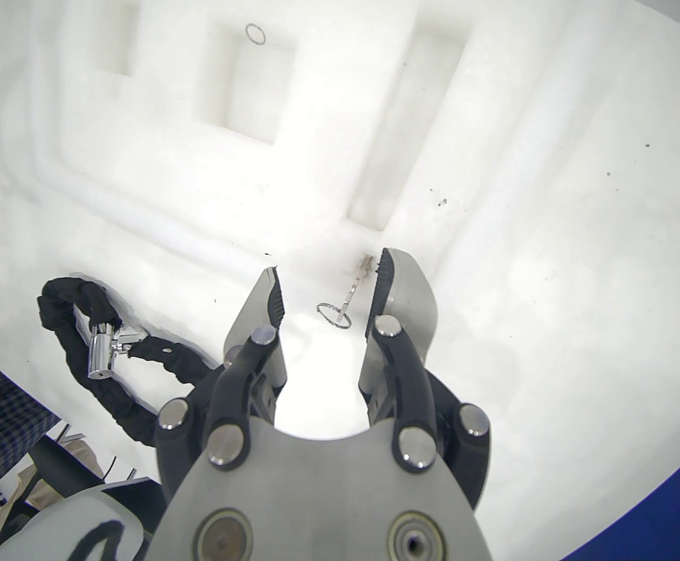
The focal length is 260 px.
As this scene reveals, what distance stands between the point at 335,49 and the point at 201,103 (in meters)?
0.083

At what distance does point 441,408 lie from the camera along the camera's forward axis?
7.1cm

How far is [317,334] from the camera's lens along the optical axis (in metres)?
0.202

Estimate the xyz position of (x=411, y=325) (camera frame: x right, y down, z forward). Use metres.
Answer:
(0.030, 0.020, 0.093)

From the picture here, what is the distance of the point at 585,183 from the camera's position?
0.128m

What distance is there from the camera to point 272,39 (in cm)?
12.5

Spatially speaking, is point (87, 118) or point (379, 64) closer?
point (379, 64)

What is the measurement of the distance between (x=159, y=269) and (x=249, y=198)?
12.0 centimetres

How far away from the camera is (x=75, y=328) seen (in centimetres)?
27.4

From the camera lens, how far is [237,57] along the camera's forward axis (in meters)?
0.133

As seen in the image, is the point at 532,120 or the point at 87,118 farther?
the point at 87,118

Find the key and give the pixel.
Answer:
(348, 302)

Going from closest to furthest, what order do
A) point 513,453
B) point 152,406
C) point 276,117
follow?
1. point 276,117
2. point 513,453
3. point 152,406

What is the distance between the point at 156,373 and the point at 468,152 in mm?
339

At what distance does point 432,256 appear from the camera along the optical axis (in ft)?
0.525

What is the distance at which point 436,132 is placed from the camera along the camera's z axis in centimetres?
13.5

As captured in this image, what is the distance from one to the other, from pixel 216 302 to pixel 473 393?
0.217 m

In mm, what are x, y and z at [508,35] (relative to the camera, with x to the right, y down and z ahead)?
(89, -117, 113)
